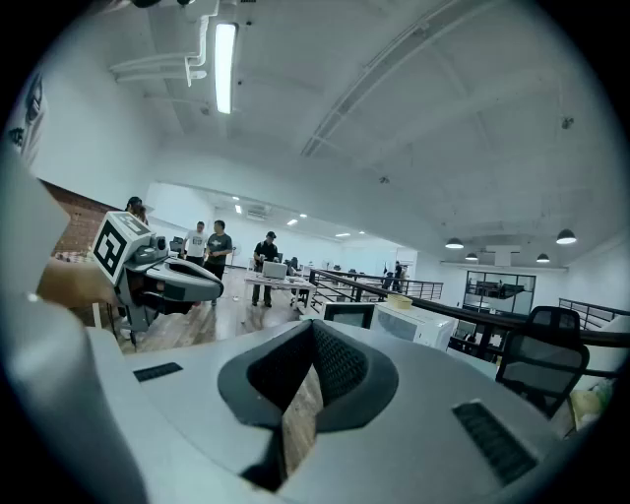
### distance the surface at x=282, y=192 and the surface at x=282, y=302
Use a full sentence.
A string stretched from the surface at x=282, y=192 to the surface at x=282, y=302 would measure 8.6 feet.

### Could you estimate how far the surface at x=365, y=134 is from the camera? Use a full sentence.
The z-distance from the camera to the surface at x=365, y=134 is 7.1 feet.

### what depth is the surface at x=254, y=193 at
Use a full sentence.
The surface at x=254, y=193 lies at roughly 9.0 feet from the camera.

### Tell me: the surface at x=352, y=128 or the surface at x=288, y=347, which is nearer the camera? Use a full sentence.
Out of the surface at x=352, y=128 and the surface at x=288, y=347, closest to the camera is the surface at x=288, y=347.

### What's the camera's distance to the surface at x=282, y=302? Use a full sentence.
Relative to the camera, the surface at x=282, y=302 sits at a depth of 11.8 feet.

